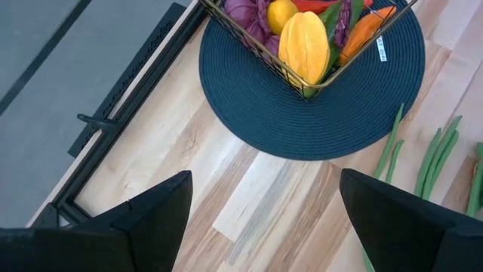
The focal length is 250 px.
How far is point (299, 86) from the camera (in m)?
0.34
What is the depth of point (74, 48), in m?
1.53
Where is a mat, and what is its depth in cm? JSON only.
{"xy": [317, 120], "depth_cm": 39.5}
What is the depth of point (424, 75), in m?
0.39
